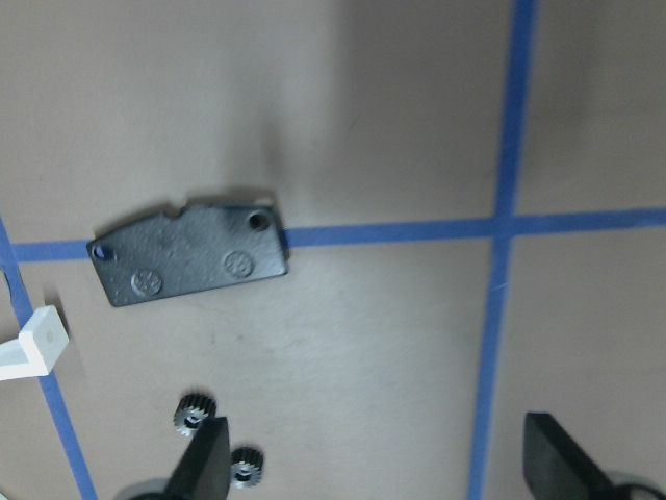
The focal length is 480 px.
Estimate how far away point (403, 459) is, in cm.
28.8
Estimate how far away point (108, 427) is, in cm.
27.4
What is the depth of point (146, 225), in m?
0.215
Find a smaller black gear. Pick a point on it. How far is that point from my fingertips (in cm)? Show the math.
Where the fingertips would meet: at (373, 425), depth ≈ 16.0 cm
Smaller black gear: at (198, 406), depth ≈ 25.7 cm
Forward = object depth - fingertip depth = 25.7 - 16.0 = 9.7 cm
Right of the fingertips ≈ -8.6 cm
Down from the fingertips ≈ 2.5 cm
Straight-line distance = √(forward² + right² + down²) = √(9.7² + (-8.6)² + 2.5²) = 13.2 cm
